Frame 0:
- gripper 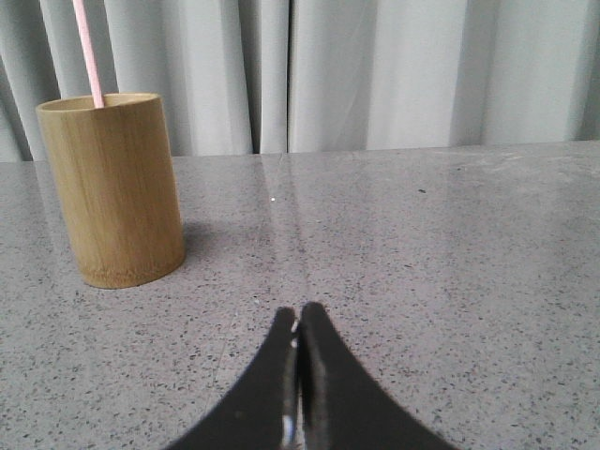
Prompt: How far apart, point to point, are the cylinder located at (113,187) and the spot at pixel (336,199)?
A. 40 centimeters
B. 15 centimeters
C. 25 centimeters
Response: C.

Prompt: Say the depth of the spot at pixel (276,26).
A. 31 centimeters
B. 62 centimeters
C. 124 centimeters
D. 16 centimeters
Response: B.

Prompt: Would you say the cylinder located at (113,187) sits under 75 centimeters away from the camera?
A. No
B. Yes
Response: B.

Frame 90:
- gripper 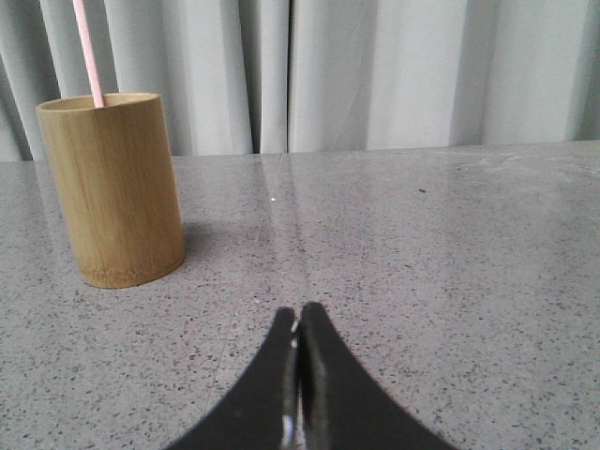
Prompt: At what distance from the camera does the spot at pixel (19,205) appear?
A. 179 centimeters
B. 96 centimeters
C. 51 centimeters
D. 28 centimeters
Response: C.

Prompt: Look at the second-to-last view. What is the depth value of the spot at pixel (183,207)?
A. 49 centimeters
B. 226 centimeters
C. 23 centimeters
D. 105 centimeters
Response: A.

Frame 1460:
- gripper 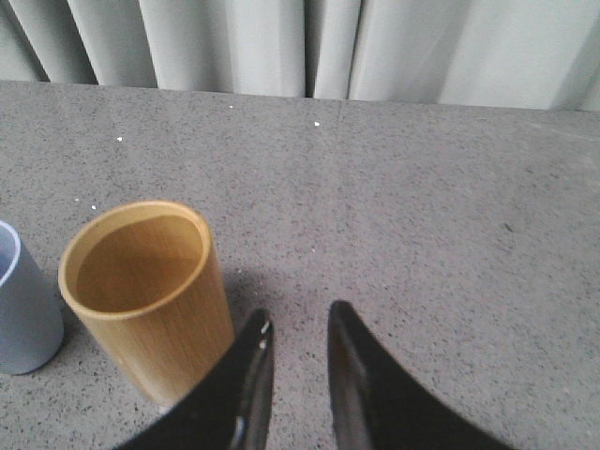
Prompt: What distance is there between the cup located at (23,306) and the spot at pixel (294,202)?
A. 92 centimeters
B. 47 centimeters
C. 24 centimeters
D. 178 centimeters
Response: C.

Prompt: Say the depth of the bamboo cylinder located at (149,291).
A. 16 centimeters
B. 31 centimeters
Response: B.

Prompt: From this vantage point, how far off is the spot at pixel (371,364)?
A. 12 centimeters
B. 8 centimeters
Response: B.

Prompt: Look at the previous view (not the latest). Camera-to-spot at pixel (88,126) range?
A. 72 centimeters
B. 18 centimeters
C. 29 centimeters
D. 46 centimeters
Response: C.

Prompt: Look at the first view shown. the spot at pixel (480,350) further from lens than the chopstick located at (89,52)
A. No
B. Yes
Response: A.

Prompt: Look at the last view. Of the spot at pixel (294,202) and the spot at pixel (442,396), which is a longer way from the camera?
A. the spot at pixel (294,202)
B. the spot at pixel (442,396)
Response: A.

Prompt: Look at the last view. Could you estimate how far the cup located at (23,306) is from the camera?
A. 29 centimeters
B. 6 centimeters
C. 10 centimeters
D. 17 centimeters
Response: A.

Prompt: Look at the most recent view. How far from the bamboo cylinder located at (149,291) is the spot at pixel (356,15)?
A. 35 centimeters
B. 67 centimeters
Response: A.

